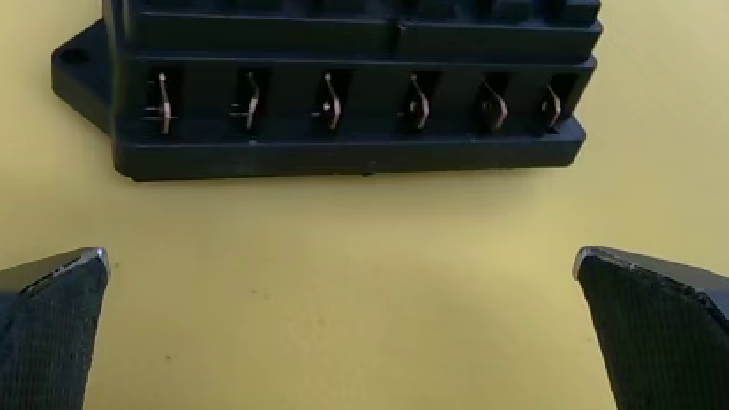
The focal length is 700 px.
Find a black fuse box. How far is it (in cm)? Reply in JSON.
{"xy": [279, 71], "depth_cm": 13.1}
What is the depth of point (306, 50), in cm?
13.2
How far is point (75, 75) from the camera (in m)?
0.138
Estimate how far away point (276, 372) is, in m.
0.116
